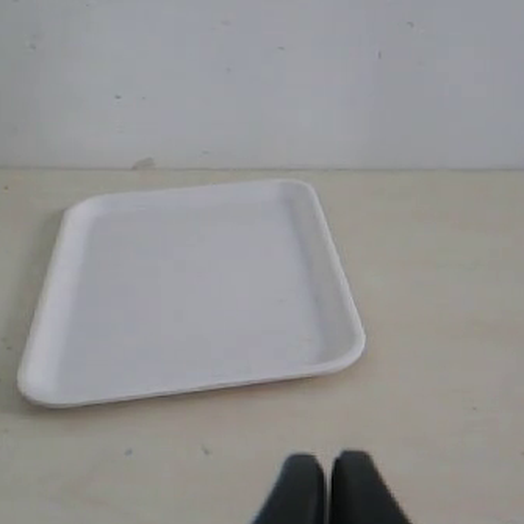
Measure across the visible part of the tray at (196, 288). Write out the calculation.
Actual size ~ 19.6 cm
Edges: (38, 307), (342, 269)
Size in pixels = sqrt((342 - 38)**2 + (307 - 269)**2) = 306 px
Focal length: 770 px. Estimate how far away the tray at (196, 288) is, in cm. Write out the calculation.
Distance from the camera = focal length * actual size / size in pixels = 770 * 19.6 / 306 = 49.3 cm
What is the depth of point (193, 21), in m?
0.615
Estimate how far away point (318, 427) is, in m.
0.404
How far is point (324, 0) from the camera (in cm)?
59.8
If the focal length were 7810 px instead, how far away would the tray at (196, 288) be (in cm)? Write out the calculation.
Distance from the camera = focal length * actual size / size in pixels = 7810 * 19.6 / 306 = 500.2 cm
